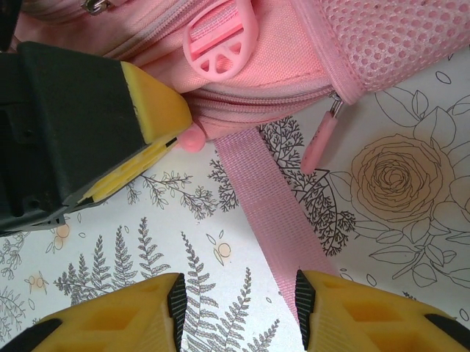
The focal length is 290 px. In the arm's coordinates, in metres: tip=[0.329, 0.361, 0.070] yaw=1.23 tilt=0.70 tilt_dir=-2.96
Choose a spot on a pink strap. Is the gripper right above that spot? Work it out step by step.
Pink strap: at (272, 220)
Where the gripper would land: (280, 262)
Offset right in the picture: about -0.003 m
Offset up in the picture: about 0.021 m
Picture right, in the arm's axes = (cos(yaw), sin(yaw)) = (cos(1.23), sin(1.23)) = (0.334, 0.942)
Picture up, in the arm's axes = (-sin(yaw), cos(yaw)) = (-0.942, 0.334)
Move = offset right * picture right + offset up * picture up = -0.003 * (0.334, 0.942) + 0.021 * (-0.942, 0.334) = (-0.021, 0.004) m
Goal = tip + move = (0.329, 0.361) + (-0.021, 0.004) = (0.308, 0.365) m
Length of the move = sqrt((-0.021)^2 + 0.004^2) = 0.021 m
Lined up (within 0.02 m)? 0.021 >= 0.02, so no
